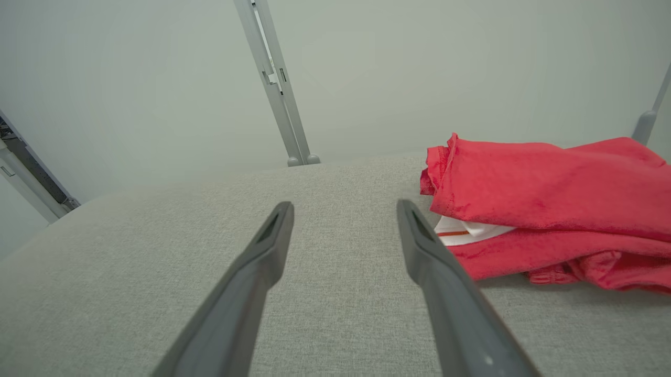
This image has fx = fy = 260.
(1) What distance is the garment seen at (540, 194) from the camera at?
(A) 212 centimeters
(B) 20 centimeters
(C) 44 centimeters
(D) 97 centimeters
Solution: B
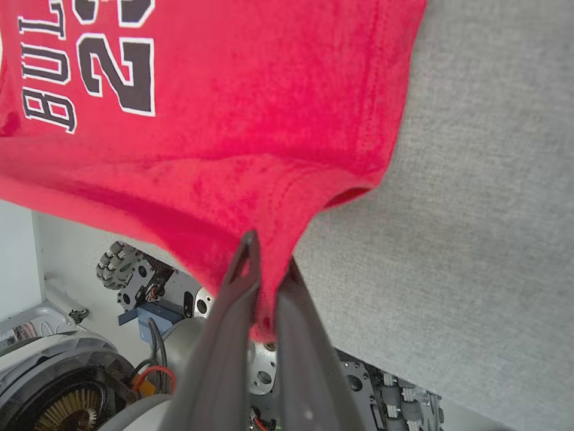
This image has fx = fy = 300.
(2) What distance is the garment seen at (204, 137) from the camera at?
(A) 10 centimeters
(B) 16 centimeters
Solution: B
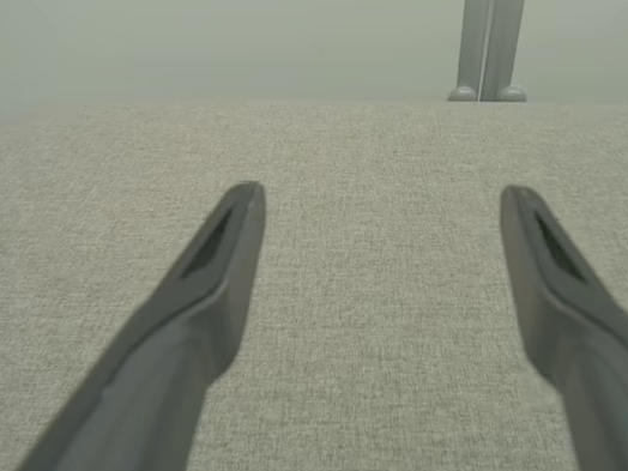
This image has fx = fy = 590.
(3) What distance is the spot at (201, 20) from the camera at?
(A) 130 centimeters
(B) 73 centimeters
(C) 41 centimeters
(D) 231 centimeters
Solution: B
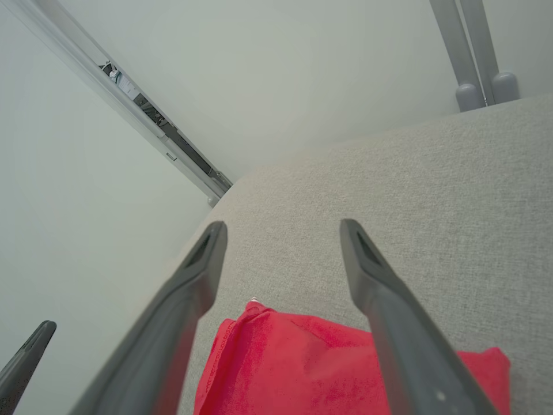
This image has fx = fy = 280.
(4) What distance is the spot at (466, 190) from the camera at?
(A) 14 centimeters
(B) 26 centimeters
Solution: B
